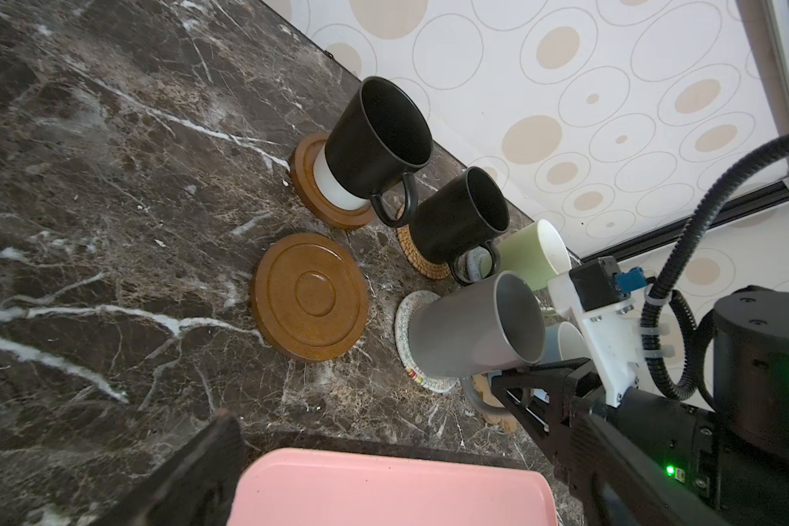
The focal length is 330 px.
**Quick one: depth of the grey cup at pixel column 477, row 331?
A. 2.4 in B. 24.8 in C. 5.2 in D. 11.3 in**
D. 11.3 in

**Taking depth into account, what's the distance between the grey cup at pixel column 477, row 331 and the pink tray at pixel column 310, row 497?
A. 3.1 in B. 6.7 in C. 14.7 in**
B. 6.7 in

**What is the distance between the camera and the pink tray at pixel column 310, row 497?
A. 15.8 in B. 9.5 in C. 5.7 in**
B. 9.5 in

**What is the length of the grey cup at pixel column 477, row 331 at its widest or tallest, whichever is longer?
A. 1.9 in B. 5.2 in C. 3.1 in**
B. 5.2 in

